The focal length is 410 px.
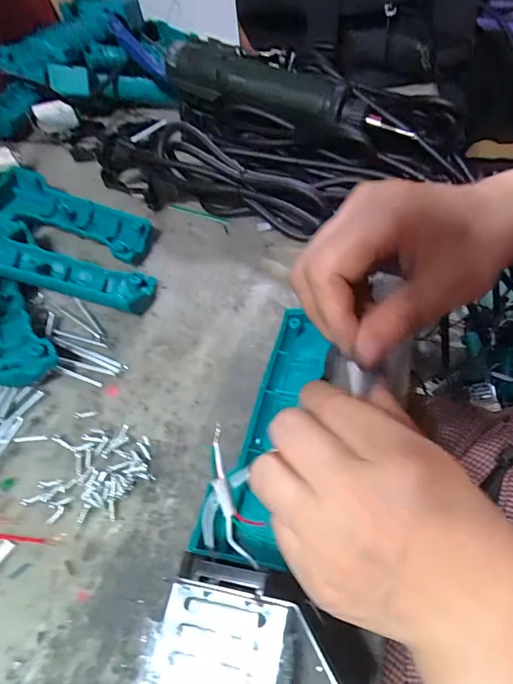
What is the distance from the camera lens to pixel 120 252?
1.216 feet

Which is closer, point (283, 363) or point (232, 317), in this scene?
point (283, 363)

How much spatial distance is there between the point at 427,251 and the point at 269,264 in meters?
0.19

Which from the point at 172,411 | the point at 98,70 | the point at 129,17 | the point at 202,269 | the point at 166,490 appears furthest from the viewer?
the point at 129,17

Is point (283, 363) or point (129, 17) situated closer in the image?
point (283, 363)

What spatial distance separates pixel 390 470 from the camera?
128mm

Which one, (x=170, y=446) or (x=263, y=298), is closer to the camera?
(x=170, y=446)

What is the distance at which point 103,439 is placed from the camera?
10.74 inches

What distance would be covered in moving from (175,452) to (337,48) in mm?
463

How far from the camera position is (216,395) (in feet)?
0.94

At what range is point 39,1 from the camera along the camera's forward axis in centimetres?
60.5

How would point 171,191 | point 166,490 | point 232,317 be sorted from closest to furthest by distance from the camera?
point 166,490, point 232,317, point 171,191

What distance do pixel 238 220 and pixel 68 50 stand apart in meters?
0.27

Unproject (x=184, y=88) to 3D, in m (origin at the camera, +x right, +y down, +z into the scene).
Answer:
(-0.064, -0.240, 0.448)

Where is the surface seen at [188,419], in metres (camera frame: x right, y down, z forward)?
(-0.043, 0.056, 0.278)

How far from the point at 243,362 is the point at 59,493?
0.465ft

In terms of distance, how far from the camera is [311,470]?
14.1cm

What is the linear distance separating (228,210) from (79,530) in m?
0.29

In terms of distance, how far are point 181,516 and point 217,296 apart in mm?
173

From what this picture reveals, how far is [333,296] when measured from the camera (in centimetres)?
17.2

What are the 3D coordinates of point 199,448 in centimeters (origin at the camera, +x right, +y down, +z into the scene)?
(-3.5, 7.2, 26.3)

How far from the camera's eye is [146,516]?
24.1 cm

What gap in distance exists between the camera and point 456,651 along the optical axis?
12.3cm
